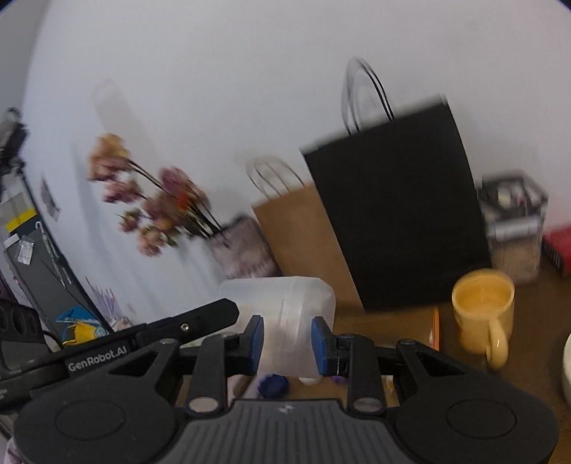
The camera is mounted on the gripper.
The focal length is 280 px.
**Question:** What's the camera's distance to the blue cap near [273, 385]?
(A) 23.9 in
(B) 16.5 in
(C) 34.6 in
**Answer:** (B)

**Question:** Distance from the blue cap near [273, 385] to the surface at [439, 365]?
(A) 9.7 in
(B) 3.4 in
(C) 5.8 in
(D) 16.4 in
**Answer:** (D)

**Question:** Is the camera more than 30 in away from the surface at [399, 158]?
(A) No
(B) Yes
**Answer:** (A)

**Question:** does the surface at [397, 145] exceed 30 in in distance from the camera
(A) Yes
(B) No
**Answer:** (B)

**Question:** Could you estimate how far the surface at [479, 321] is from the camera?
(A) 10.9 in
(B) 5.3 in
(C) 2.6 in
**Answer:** (A)

